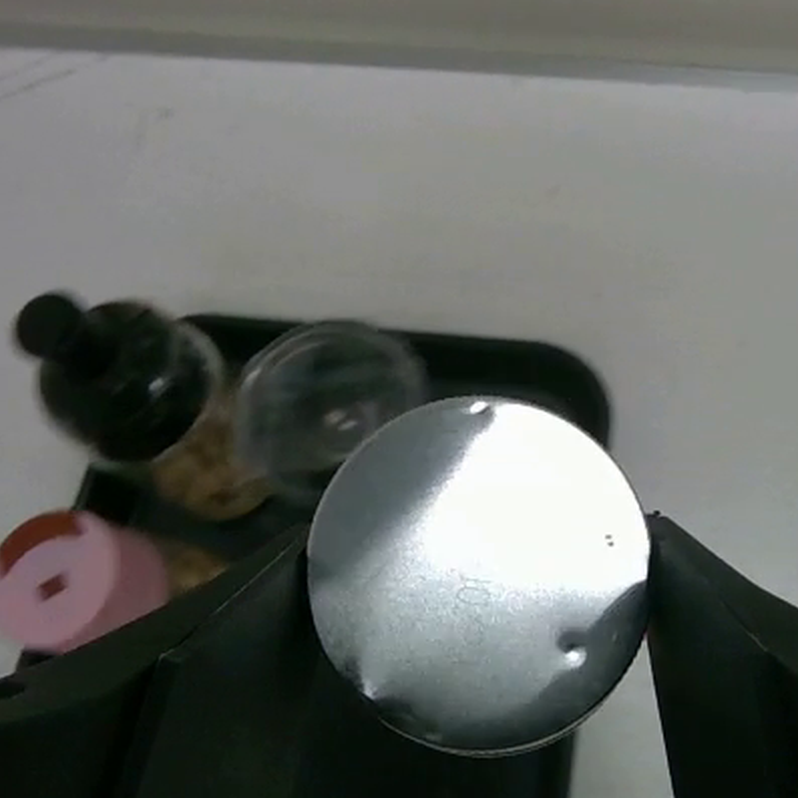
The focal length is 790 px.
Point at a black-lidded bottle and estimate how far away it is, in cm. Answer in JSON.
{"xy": [133, 384], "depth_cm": 28.0}
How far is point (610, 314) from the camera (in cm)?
39.7
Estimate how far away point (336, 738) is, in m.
0.334
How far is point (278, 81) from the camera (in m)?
0.478
